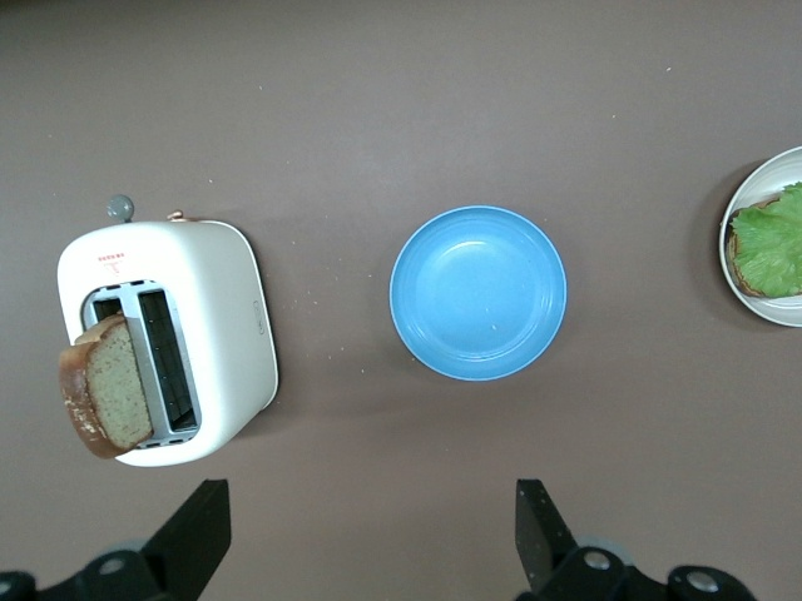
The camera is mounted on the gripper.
the slice near x=98, y=372 maximum length ... 10.3 centimeters.
the blue plate near x=478, y=282 - width ... 19.8 centimeters.
farther from lens, the blue plate near x=478, y=282 or the toaster near x=182, y=278 ... The blue plate.
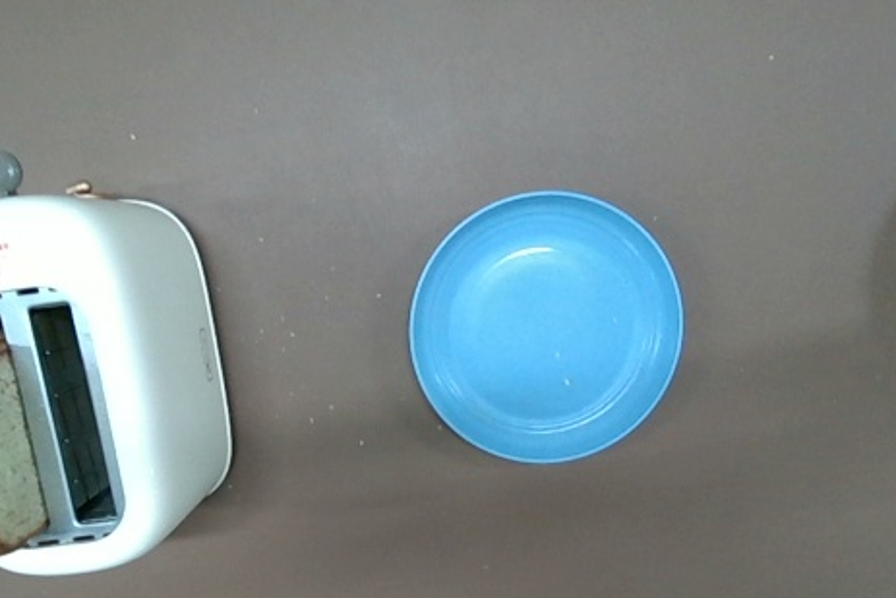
farther from lens, the white toaster near x=91, y=281 or the blue plate near x=546, y=304 ... The blue plate.
